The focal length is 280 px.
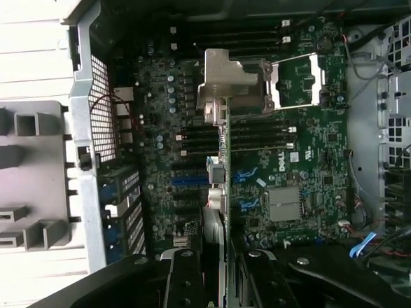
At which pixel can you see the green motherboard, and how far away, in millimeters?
[306, 157], 381 millimeters

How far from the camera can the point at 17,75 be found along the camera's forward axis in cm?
37.6

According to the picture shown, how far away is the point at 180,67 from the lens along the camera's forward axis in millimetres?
364

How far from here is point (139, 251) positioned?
336 mm

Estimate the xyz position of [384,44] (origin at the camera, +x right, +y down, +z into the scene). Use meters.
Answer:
(0.250, -0.153, 0.386)

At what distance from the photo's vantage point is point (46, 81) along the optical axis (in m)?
0.378

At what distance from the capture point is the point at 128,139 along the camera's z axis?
0.354 meters

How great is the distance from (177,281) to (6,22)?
448 mm

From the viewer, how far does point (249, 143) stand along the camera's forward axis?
0.373 m

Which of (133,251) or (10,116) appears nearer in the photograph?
(133,251)

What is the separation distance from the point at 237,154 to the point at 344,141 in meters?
0.149

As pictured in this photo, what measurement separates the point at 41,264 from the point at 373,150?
51.3 centimetres

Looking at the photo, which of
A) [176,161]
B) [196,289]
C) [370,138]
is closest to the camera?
[196,289]

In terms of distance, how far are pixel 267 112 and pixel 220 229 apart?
10.29 inches

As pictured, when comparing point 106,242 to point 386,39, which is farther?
point 386,39

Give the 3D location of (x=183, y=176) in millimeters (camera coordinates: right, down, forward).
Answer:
(-31, 30, 376)

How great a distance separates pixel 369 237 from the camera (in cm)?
29.5

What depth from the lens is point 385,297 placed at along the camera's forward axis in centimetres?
7.8
